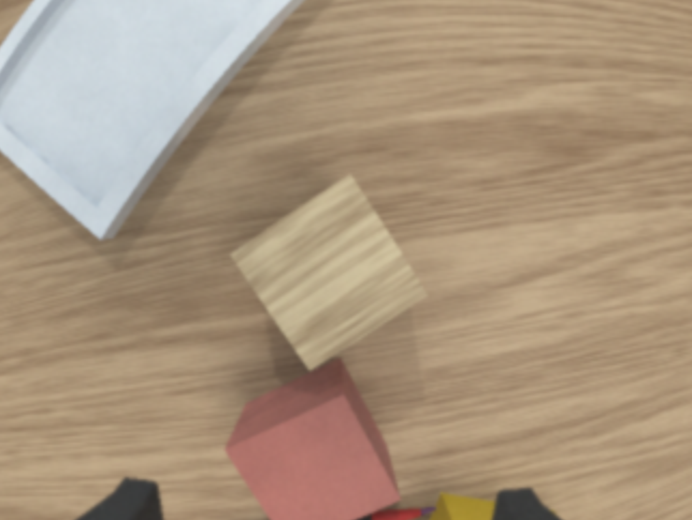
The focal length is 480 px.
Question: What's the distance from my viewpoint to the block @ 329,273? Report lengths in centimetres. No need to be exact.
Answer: 13 centimetres

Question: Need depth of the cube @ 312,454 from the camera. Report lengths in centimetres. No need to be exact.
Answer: 13 centimetres

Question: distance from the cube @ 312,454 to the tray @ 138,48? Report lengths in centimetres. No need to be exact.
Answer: 15 centimetres

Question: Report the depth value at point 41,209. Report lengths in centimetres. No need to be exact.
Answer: 16 centimetres

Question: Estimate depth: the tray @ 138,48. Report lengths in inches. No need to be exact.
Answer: 6 inches

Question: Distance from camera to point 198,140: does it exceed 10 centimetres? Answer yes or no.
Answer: Yes

